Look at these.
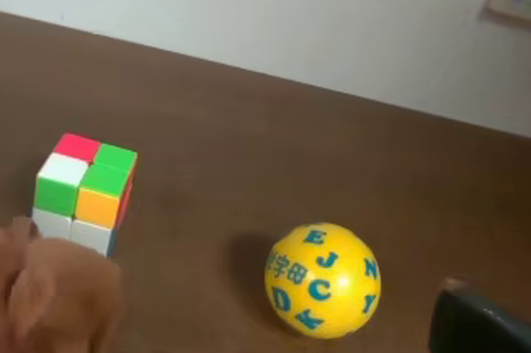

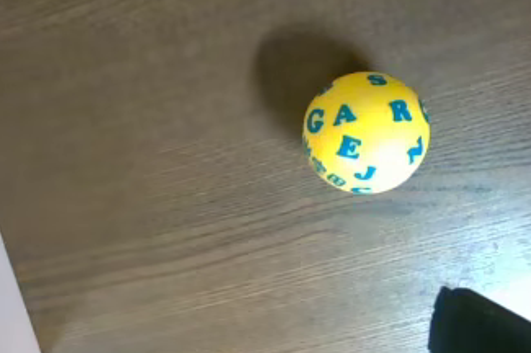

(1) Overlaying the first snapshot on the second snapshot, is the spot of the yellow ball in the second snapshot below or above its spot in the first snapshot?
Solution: above
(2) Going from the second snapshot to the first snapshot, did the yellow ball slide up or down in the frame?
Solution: down
